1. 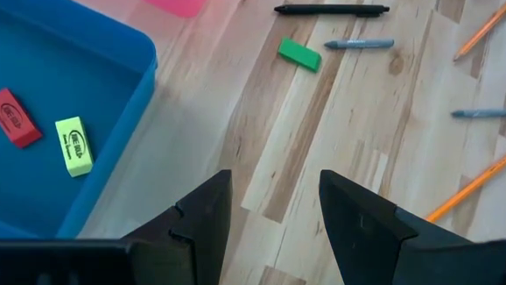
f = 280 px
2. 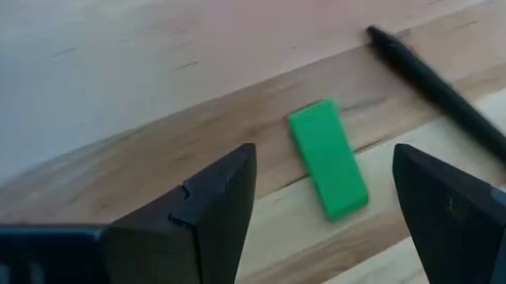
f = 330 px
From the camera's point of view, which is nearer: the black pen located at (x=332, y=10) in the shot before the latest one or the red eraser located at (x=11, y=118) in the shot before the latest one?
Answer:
Looks like the red eraser.
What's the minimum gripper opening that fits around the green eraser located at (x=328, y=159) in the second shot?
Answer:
Maybe 2.1 centimeters.
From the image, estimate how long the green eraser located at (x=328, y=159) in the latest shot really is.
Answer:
It's about 5.0 centimeters long.
